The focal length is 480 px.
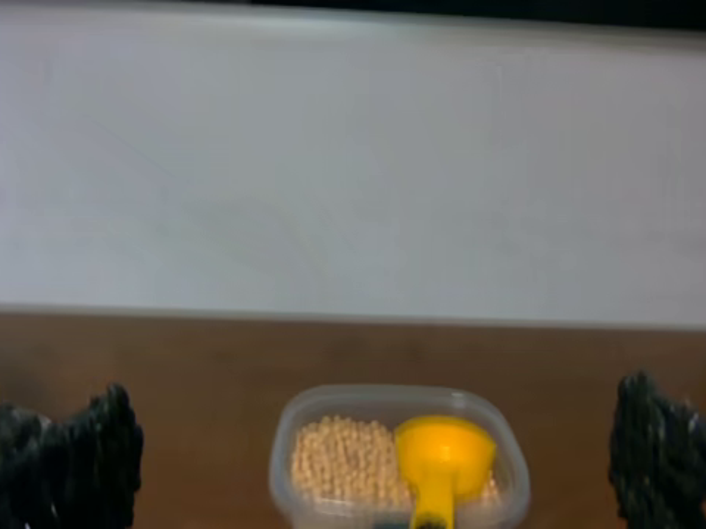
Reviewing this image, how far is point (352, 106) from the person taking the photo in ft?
1.868

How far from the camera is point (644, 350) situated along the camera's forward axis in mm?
588

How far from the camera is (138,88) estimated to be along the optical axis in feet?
1.826

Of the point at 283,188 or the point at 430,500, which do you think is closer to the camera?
the point at 430,500

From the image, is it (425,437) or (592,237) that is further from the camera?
(592,237)

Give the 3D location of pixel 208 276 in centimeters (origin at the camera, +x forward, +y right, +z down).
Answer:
(63.0, -18.9, 1.6)

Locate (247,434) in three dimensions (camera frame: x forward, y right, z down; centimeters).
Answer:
(41.8, -9.1, 14.8)

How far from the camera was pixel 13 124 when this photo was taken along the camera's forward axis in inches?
22.28

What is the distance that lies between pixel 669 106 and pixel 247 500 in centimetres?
64.7

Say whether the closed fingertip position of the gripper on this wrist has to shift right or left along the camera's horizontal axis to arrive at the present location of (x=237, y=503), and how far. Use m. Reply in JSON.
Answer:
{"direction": "left", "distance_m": 0.086}

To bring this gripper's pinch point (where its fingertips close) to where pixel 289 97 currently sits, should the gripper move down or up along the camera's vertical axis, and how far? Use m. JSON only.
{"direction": "up", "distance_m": 0.232}

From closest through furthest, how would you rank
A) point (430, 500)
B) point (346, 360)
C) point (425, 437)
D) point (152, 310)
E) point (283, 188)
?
point (430, 500), point (425, 437), point (346, 360), point (283, 188), point (152, 310)

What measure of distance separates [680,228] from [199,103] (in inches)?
25.41

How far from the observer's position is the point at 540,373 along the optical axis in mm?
530

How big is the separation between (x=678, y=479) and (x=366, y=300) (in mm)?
580

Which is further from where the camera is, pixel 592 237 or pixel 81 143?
pixel 592 237

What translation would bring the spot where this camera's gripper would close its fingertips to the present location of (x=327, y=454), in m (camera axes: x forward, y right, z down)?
(0.221, -0.019, 0.092)

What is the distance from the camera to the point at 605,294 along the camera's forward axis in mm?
662

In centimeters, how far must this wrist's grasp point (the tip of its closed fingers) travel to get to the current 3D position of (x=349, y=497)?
19.7

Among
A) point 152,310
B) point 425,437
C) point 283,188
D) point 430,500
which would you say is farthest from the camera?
point 152,310

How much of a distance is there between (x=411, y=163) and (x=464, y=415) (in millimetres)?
338

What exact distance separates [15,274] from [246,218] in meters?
0.312

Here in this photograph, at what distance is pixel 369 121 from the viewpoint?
0.576m

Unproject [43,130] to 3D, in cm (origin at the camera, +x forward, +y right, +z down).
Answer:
(56.8, -36.6, -15.9)

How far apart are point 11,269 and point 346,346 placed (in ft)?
1.465

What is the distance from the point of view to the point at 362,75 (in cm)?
56.0

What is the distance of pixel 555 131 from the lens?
58.9cm
